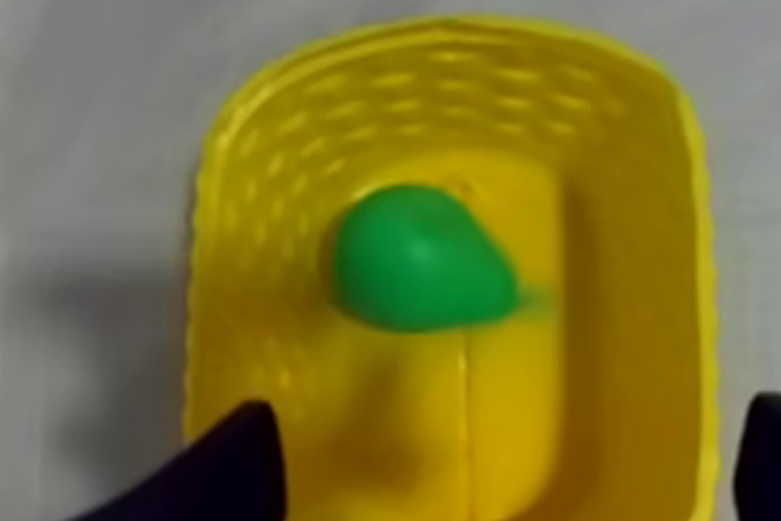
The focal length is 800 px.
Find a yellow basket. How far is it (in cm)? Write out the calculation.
Location: (691, 286)
Opposite edges: (187, 330), (715, 319)
Span in the image = √((715 − 187)² + (330 − 319)²) = 528 px
Real span ≈ 19.2 cm
Distance = focal length × real span / span in the image = 800 × 19.2 / 528 = 29.1 cm
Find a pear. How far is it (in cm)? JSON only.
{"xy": [416, 259], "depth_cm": 32.4}
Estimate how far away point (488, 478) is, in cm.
37.5
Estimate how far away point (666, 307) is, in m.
0.31
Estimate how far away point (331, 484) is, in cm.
37.1
